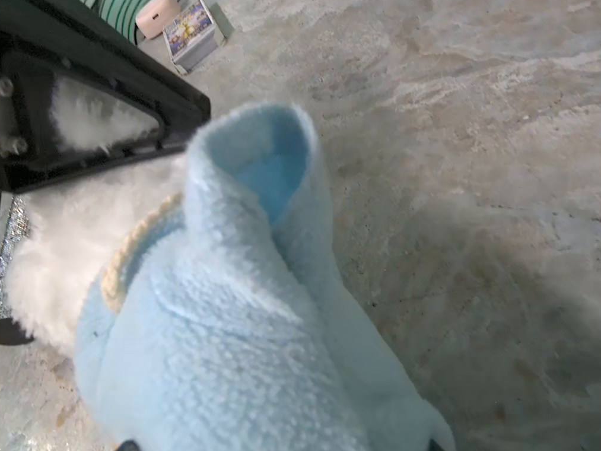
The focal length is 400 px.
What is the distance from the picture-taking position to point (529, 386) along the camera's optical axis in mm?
156

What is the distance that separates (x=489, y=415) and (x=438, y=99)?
167mm

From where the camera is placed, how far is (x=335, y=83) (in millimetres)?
302

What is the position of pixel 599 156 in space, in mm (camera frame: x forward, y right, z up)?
(189, 133, 29)

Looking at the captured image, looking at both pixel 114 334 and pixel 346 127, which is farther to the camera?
pixel 346 127

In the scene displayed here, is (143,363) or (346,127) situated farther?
(346,127)

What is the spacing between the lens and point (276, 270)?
78mm

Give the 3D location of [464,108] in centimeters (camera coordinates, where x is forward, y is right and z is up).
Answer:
(23.6, 9.2, 6.2)

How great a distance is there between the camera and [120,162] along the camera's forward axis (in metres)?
0.145

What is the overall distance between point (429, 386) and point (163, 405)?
128 millimetres

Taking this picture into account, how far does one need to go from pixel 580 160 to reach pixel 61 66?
0.706 feet

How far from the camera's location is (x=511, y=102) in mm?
225

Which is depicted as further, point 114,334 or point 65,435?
point 65,435

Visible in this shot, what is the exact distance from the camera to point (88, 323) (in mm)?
114

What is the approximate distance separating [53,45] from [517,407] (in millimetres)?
199

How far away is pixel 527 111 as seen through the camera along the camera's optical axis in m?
0.218

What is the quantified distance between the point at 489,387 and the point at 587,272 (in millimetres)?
59

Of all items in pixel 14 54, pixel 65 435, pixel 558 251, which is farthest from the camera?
pixel 65 435

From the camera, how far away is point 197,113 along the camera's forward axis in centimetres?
14.1

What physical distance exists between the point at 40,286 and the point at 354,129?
0.651 feet

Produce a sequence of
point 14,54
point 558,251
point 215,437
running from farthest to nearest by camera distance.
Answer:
1. point 558,251
2. point 14,54
3. point 215,437

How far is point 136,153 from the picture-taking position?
14.5cm

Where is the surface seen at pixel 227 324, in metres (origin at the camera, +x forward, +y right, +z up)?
(0.075, -0.014, -0.018)
